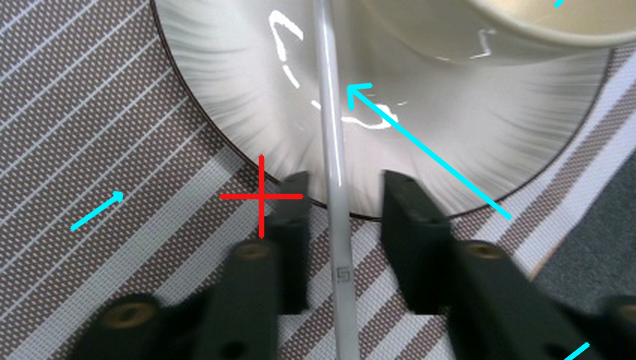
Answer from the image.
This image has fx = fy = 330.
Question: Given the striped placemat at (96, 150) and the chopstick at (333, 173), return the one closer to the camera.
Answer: the chopstick

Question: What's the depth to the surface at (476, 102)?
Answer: 14.8 cm

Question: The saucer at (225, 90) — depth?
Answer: 12.0 cm

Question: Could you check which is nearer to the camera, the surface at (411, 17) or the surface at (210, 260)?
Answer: the surface at (411, 17)

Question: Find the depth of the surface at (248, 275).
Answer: 6.2 cm

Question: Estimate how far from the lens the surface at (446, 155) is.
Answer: 14.3 cm

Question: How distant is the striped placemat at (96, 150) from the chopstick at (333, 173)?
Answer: 9.9 cm

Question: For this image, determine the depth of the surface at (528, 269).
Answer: 16.3 cm

